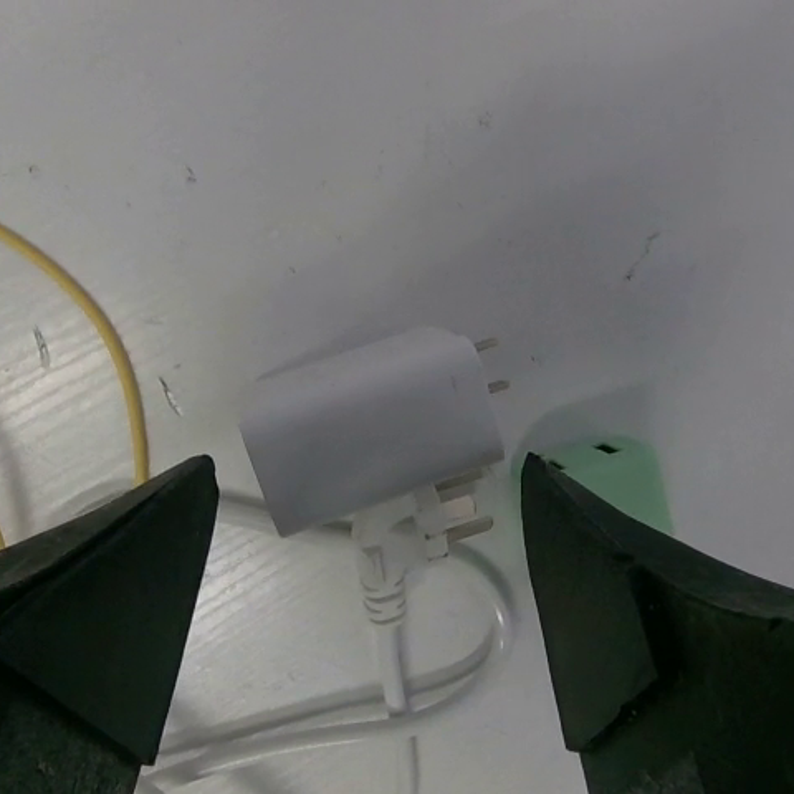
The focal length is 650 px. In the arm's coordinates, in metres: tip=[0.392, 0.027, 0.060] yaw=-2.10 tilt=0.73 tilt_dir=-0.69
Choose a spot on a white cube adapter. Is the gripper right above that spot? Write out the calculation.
White cube adapter: pixel (348, 430)
Spot straight below the gripper: (365, 474)
Gap right in the image ≈ -0.004 m
Gap up in the image ≈ 0.011 m
Image right, in the arm's axes = (cos(yaw), sin(yaw)) = (cos(-2.10), sin(-2.10)) = (-0.505, -0.863)
Image up, in the arm's axes = (-sin(yaw), cos(yaw)) = (0.863, -0.505)
Move = gap right × image right + gap up × image up = -0.004 × (-0.505, -0.863) + 0.011 × (0.863, -0.505) = (0.012, -0.002) m
Target = tip + move = (0.392, 0.027) + (0.012, -0.002) = (0.404, 0.025) m
Length of the move = √(0.012² + (-0.002)²) = 0.012 m
Lined up (within 0.02 m)? 0.012 < 0.02, so yes
